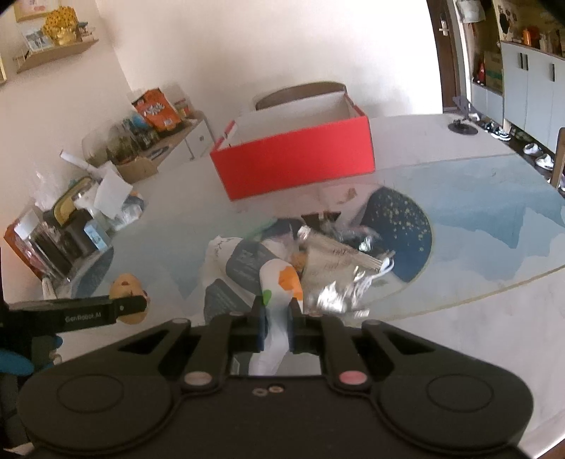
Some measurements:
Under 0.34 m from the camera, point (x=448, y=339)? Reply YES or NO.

YES

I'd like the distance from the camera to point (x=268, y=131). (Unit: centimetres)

59.8 cm from the camera.

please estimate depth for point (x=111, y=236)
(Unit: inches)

About 22.7 in from the camera.

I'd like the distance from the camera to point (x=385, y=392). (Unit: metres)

About 0.048 m from the camera.

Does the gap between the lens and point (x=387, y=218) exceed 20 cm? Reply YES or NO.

YES

